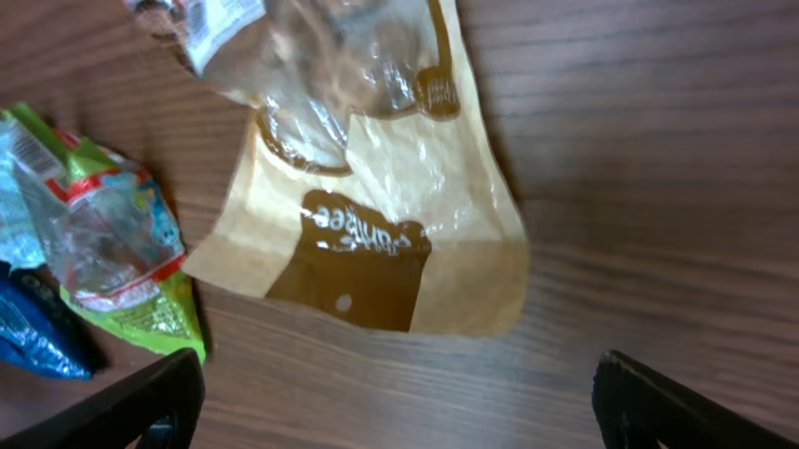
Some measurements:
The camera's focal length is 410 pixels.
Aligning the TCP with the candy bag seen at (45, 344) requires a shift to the left.
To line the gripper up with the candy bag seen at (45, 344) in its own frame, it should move 29.8 cm to the left and 16.4 cm down.
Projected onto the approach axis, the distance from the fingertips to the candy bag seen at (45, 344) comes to 19.2 cm.
